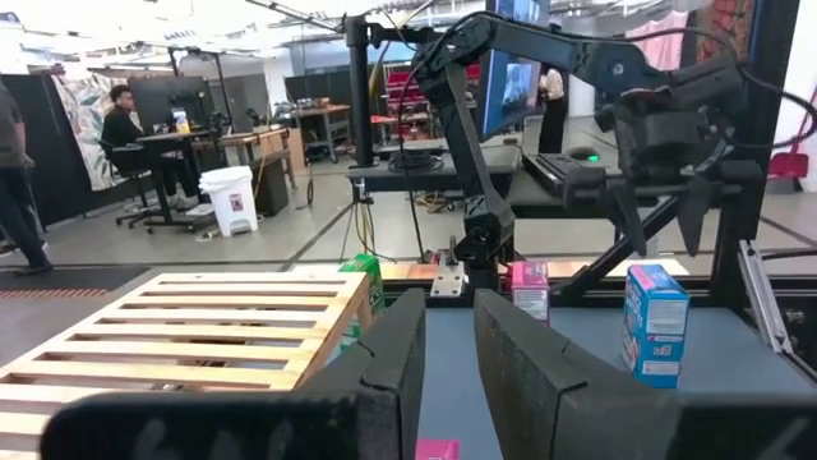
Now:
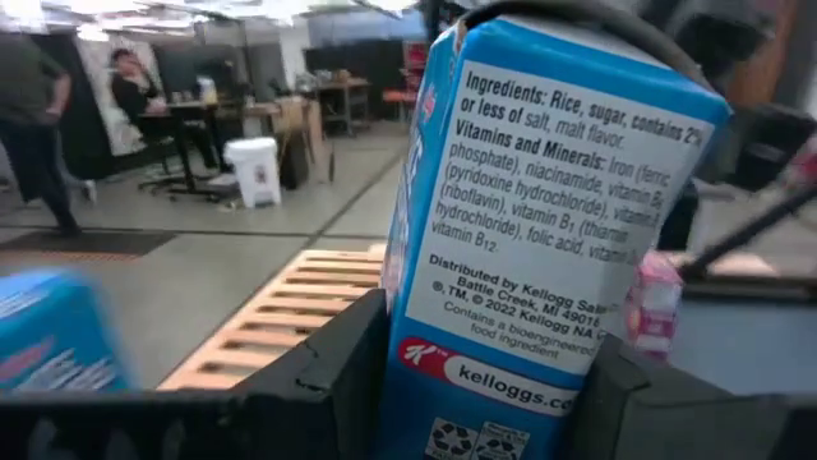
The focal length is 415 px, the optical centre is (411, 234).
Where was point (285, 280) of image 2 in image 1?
[117, 305]
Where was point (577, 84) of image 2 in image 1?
out of view
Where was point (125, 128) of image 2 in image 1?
[104, 163]
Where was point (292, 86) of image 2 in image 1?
[273, 114]
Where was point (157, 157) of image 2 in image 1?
[137, 191]
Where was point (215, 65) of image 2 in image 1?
[188, 98]
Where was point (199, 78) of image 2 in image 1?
[174, 111]
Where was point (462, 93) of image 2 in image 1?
moved
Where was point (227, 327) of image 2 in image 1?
[15, 358]
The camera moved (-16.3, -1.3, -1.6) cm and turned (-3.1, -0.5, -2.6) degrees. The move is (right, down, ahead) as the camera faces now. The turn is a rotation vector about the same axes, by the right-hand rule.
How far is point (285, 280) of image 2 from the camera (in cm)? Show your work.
In image 1: (117, 305)
Lens distortion: small
Corrected for the turn = (117, 305) rotated by (3.1, 0.5, 2.6) degrees = (122, 269)
Shift in x = 122 - 285 = -163 px
Pixels from centre = 122 - 411 = -289 px
Depth = (focal length · move right - pixels from centre · move ahead) / shift = (415 · (-16.3) - (-289) · (-1.6)) / (-163) = (-6764.5 - 462.4) / (-163) = -7226.9 / (-163) = 44.3 cm
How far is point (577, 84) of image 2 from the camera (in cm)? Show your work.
In image 1: out of view, so can't triangulate
Estimated depth ≈ 5.9 cm
